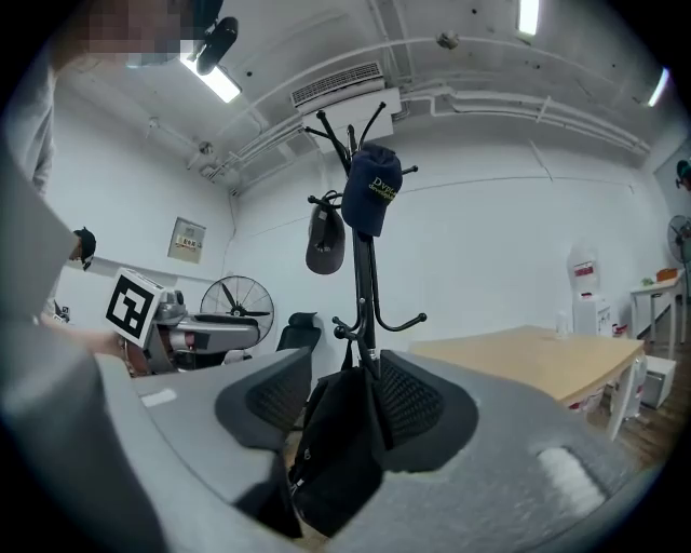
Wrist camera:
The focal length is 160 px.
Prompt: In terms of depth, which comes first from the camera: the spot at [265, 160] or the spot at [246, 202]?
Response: The spot at [265, 160] is nearer the lens.

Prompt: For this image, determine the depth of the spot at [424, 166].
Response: Looks like 1.40 meters.

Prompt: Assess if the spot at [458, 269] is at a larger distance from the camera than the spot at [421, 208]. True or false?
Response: False.

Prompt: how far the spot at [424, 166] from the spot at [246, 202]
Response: The distance is about 2.57 meters.

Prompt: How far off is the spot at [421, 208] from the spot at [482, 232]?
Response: About 0.57 meters, straight-line.

